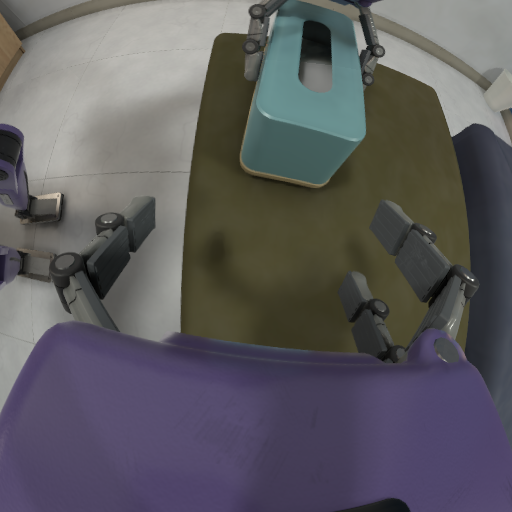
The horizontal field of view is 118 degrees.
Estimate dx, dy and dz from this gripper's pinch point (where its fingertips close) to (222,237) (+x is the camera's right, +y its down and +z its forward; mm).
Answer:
(-39, -5, 120)

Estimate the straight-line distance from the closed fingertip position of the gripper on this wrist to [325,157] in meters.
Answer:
0.11

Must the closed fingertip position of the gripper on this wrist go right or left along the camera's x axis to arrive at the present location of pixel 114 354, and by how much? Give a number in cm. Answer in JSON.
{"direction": "left", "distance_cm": 2.1}

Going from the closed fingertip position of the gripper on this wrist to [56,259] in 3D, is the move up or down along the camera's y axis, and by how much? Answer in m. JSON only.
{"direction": "down", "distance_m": 0.017}

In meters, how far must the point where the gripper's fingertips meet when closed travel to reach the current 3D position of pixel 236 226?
0.13

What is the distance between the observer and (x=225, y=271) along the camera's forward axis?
264 millimetres

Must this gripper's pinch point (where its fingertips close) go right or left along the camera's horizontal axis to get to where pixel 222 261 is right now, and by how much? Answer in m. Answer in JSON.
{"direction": "left", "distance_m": 0.039}

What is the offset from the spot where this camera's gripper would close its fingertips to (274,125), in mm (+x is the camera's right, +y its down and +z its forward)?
(11, -84, 25)

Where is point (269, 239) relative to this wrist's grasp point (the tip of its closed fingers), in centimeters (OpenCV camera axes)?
(1.2, -0.3, 12.6)

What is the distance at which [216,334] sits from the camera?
257mm

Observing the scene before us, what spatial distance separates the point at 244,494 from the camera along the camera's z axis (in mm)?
17

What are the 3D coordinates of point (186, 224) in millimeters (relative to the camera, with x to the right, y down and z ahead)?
(-78, -35, 271)

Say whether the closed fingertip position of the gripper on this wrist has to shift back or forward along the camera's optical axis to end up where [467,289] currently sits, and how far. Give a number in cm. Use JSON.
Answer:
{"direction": "back", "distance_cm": 7.5}

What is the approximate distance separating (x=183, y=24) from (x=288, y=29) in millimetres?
1098

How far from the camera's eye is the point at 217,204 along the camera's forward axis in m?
0.27

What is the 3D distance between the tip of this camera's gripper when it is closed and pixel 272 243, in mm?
127

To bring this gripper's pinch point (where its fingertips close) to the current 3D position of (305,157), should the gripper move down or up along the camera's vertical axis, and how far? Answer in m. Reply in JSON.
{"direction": "up", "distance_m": 0.074}

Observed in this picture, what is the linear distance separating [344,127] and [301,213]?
0.395 ft

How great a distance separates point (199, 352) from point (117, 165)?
0.85 metres

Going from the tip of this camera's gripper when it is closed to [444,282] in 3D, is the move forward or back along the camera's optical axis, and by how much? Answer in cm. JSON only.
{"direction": "back", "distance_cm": 6.4}
